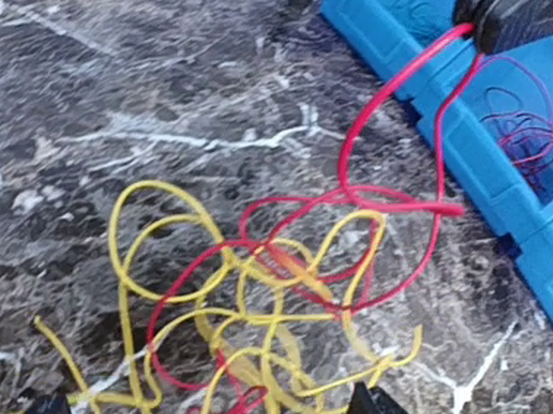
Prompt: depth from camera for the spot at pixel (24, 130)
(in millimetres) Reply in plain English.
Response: Looking through the camera, the spot at pixel (24, 130) is about 254 millimetres away.

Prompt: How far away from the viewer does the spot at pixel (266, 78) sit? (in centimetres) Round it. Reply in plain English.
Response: The distance between the lens and the spot at pixel (266, 78) is 38 centimetres.

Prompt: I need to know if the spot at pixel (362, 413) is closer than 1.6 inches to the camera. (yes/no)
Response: no

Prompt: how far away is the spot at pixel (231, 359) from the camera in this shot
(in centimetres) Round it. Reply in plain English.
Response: The z-distance from the camera to the spot at pixel (231, 359) is 25 centimetres.

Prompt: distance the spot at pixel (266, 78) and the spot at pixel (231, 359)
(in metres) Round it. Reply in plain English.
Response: The segment joining the spot at pixel (266, 78) and the spot at pixel (231, 359) has a length of 0.22 metres.

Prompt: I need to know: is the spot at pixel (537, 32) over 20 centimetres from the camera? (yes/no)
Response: no

